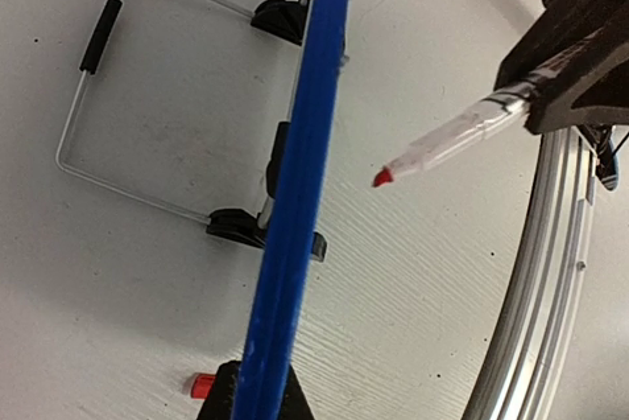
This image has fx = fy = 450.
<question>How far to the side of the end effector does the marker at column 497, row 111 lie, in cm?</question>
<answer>Right by 6.6 cm.</answer>
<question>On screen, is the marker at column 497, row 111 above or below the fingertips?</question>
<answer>Above.</answer>
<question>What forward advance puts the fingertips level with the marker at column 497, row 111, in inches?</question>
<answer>1.7 in.</answer>
